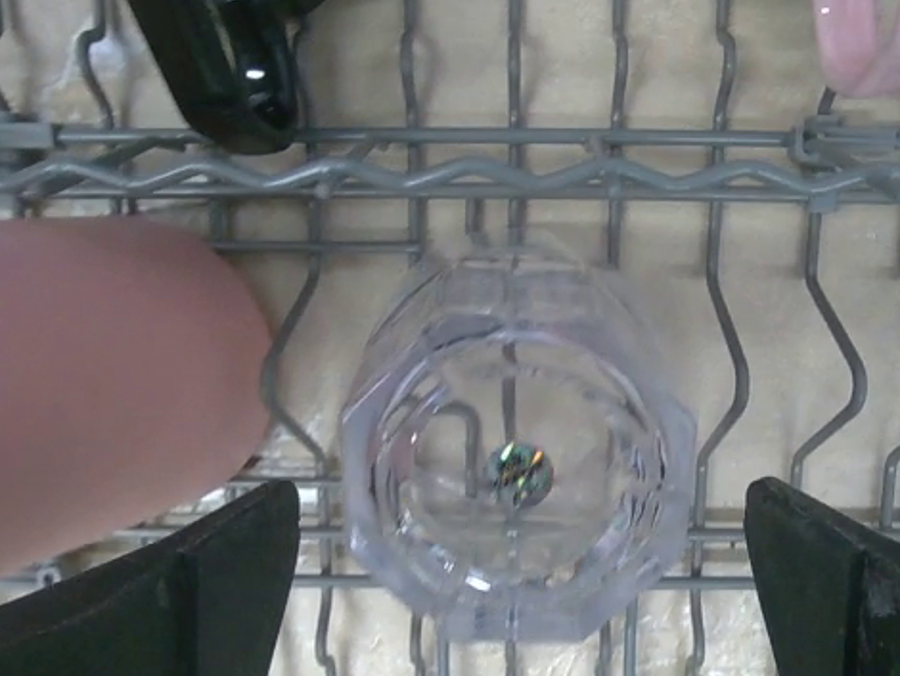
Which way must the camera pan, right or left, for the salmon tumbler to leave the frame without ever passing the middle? right
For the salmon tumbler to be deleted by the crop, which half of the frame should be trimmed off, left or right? left
